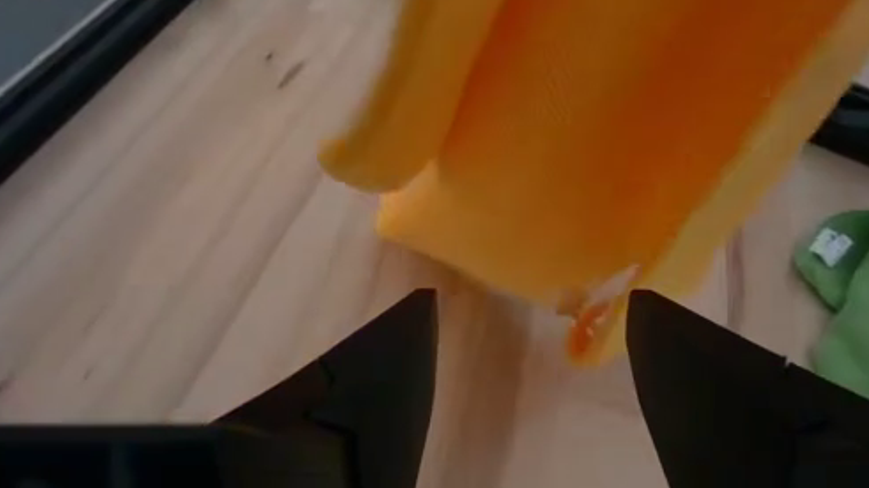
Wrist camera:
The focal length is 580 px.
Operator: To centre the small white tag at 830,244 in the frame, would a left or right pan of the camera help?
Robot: Right.
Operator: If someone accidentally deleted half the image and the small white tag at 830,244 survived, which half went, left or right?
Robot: Left.
